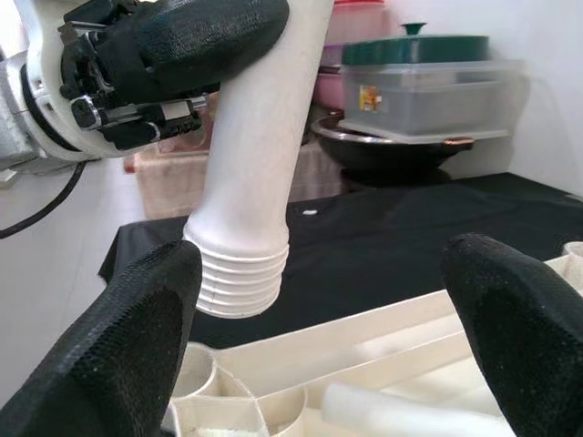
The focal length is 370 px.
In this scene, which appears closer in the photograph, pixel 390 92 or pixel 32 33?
pixel 32 33

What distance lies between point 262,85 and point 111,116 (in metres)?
0.065

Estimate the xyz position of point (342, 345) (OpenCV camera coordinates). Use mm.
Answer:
(45, 114, 328)

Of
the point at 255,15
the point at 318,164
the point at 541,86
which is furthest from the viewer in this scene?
the point at 318,164

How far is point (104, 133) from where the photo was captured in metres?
0.169

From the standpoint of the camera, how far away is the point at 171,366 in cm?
7.7

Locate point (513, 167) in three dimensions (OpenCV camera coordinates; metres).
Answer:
(0.458, -0.103, 0.765)

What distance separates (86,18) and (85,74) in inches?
1.02

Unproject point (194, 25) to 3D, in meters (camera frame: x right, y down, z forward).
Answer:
(-0.032, -0.062, 0.119)

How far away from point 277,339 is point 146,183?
2.211ft

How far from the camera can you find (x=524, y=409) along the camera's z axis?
0.226 feet

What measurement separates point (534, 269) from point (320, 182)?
943 mm

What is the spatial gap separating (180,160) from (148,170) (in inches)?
3.02

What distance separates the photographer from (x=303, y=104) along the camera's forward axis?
0.533 feet

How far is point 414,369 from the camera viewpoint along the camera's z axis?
0.282 meters

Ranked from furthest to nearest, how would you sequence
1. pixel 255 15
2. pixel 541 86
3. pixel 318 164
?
pixel 318 164 → pixel 541 86 → pixel 255 15

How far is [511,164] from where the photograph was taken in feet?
2.520

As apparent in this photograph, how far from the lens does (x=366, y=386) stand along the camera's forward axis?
0.263m

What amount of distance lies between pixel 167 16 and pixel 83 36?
0.048m

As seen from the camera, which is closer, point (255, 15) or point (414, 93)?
point (255, 15)

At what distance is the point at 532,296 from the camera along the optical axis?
0.067 metres

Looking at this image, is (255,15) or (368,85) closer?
(255,15)

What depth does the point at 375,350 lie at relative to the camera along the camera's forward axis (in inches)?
12.84
